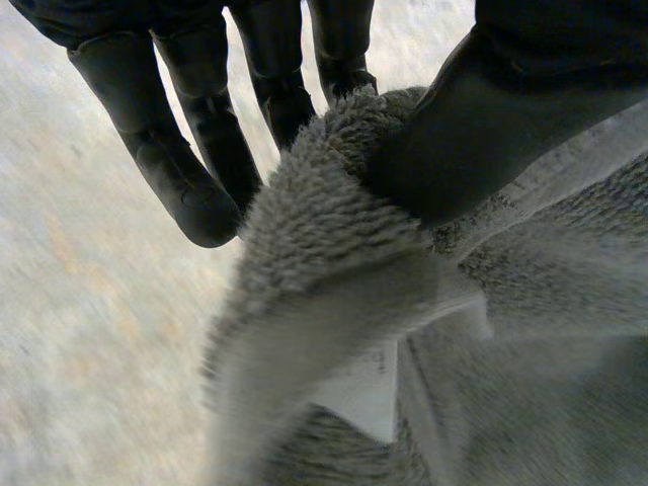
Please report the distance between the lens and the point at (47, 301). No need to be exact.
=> 61 cm.
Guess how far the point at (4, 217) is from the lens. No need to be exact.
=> 61 cm.
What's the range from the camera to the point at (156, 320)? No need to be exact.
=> 64 cm.
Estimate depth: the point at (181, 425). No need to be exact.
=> 62 cm.
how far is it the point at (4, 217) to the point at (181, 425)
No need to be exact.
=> 43 cm.
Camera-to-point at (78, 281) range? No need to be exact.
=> 62 cm.
